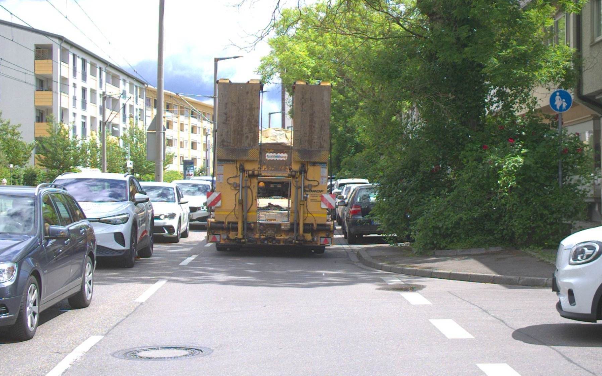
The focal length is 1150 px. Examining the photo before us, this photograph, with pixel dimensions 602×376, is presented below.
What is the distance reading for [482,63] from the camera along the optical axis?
2234cm

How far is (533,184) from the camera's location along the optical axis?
67.2 feet

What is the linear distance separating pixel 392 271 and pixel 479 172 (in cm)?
301

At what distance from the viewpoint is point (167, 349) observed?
1067 cm

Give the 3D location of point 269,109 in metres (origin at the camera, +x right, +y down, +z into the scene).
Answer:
(-0.62, -1.52, 22.39)

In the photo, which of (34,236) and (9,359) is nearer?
(9,359)

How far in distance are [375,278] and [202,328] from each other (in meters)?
6.98

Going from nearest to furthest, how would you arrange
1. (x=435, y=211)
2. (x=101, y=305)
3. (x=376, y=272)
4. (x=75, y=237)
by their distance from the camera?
1. (x=75, y=237)
2. (x=101, y=305)
3. (x=376, y=272)
4. (x=435, y=211)

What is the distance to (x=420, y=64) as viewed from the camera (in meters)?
23.2

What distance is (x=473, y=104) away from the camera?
22699mm

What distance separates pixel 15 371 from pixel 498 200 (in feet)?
43.4

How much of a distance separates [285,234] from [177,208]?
5544mm

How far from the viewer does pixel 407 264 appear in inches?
812

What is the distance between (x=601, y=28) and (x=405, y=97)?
7235 mm

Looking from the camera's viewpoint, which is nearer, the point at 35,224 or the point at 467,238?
the point at 35,224

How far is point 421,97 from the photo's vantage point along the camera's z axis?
2233 centimetres

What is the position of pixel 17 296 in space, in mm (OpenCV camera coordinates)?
(-2548, 962, 10344)

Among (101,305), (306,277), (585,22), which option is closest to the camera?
(101,305)

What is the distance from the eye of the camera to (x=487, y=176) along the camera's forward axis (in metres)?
21.3

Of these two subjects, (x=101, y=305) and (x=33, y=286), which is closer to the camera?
(x=33, y=286)

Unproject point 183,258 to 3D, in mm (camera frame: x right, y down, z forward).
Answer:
(-2375, 1409, 23364)

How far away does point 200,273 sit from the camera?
19472 mm

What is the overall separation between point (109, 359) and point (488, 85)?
46.4 ft
